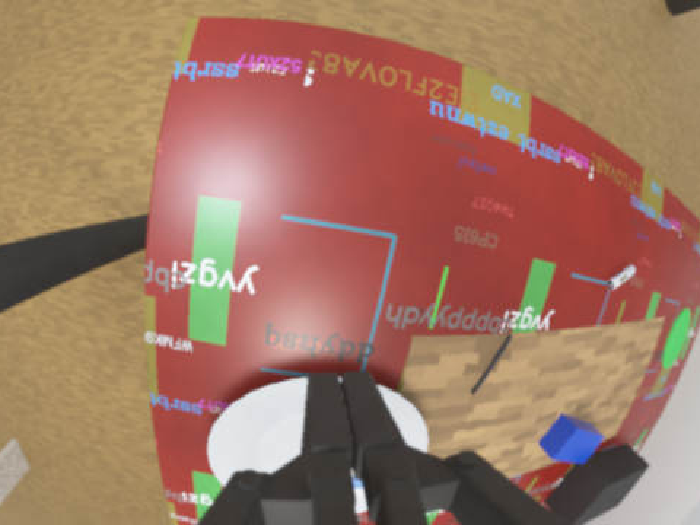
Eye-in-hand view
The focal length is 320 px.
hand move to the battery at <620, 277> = right by 12in, up by 0in, forward by 4in
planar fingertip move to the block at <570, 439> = right by 11in, down by 7in
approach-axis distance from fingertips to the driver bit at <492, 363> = 4in
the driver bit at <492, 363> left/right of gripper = right
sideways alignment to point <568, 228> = right by 8in
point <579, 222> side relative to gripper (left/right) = right
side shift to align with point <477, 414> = right by 6in
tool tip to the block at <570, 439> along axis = 4in
